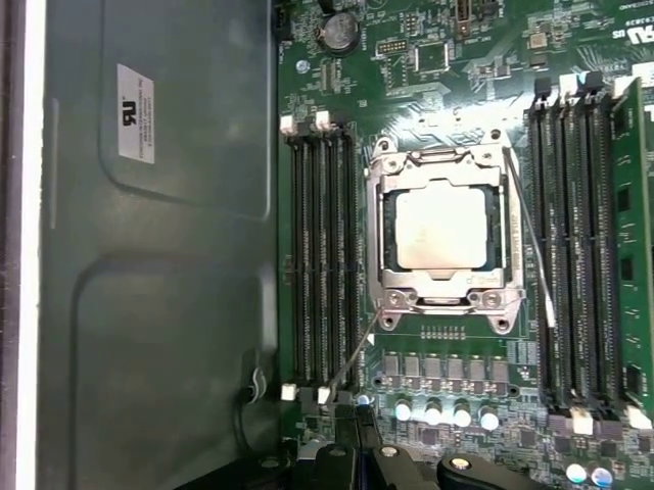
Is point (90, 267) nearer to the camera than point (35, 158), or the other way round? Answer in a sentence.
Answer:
Point (35, 158) is nearer.
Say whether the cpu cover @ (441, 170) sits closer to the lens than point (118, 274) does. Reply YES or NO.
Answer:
NO
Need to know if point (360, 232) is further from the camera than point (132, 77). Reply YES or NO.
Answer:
YES
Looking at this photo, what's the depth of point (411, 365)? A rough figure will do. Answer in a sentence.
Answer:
Its depth is about 202 millimetres.
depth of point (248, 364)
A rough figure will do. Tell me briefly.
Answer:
Around 213 millimetres.
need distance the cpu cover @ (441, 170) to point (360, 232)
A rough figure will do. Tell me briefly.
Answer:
~52 millimetres
